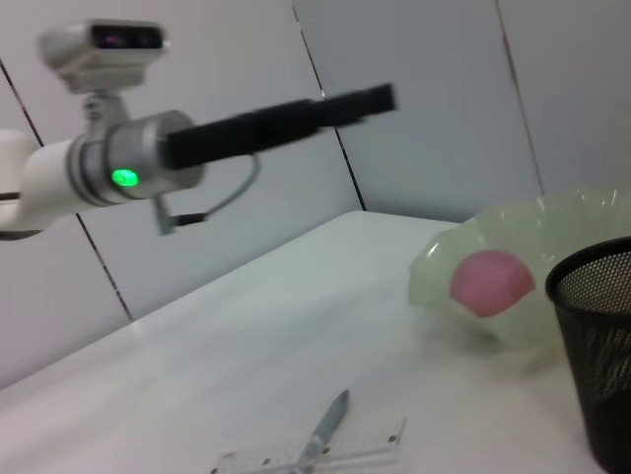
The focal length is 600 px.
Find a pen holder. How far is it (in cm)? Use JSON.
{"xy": [601, 335], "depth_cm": 27.6}
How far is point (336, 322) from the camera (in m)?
0.61
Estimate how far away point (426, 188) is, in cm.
80.1
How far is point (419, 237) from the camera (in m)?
0.75
